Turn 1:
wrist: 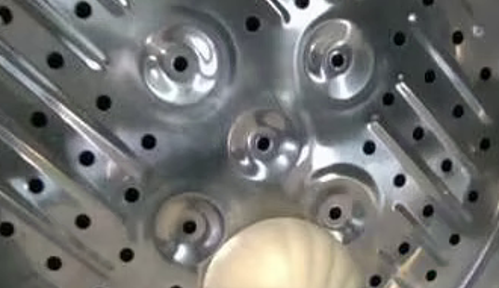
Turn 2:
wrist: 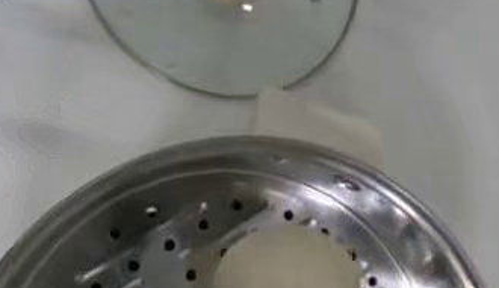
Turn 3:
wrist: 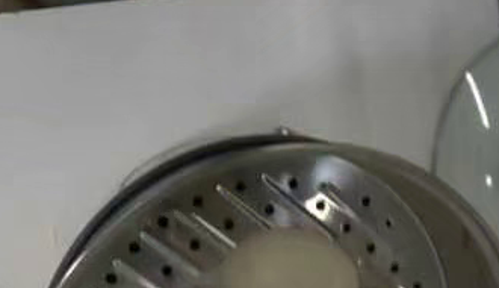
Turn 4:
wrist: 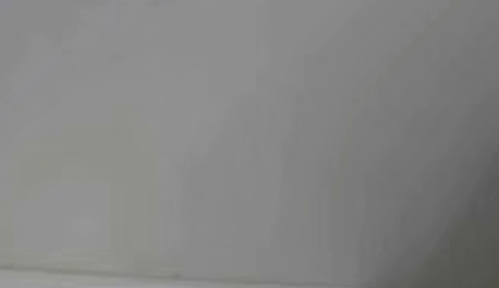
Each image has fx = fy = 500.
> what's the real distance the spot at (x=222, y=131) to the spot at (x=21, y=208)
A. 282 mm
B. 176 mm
A.
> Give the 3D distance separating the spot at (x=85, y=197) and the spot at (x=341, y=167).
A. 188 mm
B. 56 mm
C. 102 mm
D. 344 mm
D.
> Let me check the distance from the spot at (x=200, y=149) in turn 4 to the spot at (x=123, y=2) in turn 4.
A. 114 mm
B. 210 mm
B.
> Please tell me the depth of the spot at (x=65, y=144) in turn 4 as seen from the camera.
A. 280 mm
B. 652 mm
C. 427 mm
B.
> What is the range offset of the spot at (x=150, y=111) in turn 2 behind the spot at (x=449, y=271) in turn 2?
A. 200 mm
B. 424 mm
A.
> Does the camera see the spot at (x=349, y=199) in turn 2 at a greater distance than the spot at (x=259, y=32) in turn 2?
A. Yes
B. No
B.
